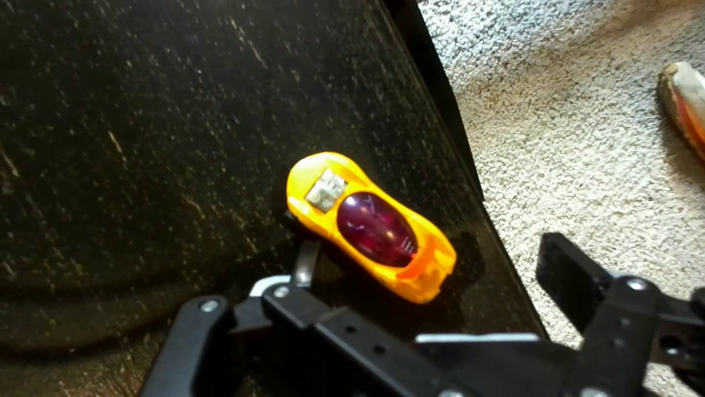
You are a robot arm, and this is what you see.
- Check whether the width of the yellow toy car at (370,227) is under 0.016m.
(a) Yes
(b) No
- (b)
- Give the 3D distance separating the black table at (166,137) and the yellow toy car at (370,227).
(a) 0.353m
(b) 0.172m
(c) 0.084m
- (c)
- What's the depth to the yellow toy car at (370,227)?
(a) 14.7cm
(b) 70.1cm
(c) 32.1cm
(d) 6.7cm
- (a)
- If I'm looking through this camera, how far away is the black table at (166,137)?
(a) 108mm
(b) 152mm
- (b)
